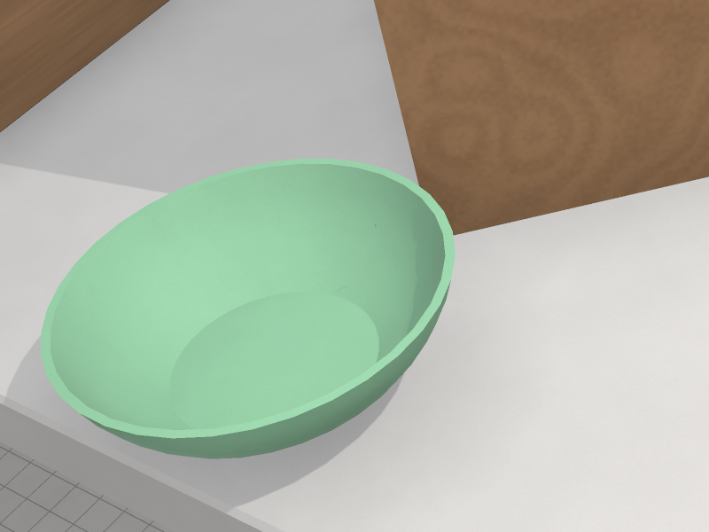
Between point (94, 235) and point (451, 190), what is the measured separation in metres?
0.147

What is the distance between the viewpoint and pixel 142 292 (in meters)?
0.456

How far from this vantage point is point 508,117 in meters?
0.446

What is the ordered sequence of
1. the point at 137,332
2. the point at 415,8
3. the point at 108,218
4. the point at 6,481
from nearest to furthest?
the point at 415,8, the point at 137,332, the point at 108,218, the point at 6,481

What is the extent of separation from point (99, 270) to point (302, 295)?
0.067 meters

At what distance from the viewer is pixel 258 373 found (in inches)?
17.07

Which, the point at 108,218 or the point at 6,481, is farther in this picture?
the point at 6,481

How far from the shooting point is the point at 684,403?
387mm

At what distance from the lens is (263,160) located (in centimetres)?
53.9

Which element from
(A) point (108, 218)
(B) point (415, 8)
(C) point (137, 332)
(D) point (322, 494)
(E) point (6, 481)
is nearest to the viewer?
(D) point (322, 494)

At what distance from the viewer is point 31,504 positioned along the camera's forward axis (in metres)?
1.775

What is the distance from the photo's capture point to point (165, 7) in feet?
2.199

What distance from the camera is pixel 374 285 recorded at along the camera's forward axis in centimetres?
44.7

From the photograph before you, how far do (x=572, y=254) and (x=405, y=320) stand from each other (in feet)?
0.213

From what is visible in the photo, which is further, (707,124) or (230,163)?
(230,163)

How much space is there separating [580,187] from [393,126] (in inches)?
3.88

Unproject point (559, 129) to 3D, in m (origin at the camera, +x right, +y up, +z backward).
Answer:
(0.067, 0.045, -0.451)

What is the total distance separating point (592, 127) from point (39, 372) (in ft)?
0.667

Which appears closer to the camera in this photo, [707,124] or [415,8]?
[415,8]

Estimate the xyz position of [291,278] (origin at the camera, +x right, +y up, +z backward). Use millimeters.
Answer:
(-21, -4, -464)

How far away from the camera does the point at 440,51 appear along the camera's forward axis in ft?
1.412

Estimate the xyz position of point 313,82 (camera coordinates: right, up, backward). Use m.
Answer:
(-0.017, 0.078, -0.579)
